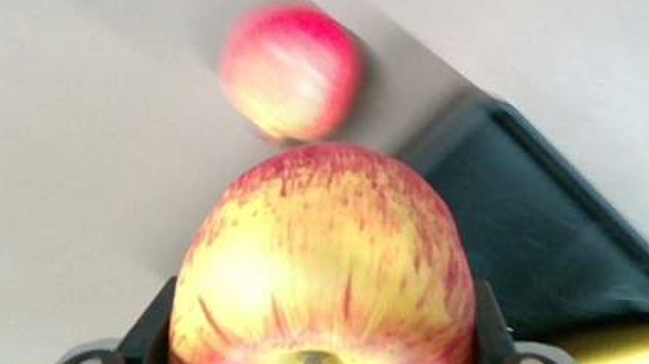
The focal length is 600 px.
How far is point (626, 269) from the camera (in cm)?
41.0
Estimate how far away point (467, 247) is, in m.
0.412
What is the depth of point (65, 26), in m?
0.394
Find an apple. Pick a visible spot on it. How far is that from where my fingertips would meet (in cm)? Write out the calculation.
Where the fingertips would meet: at (327, 322), depth ~ 16.4 cm
Apple: at (323, 317), depth ~ 11.0 cm
Ahead = object depth - fingertip depth = 11.0 - 16.4 = -5.4 cm
Right of the fingertips ~ 0.3 cm
Down from the fingertips ~ -2.1 cm
Distance = sqrt(ahead**2 + right**2 + down**2) = sqrt((-5.4)**2 + 0.3**2 + (-2.1)**2) = 5.8 cm
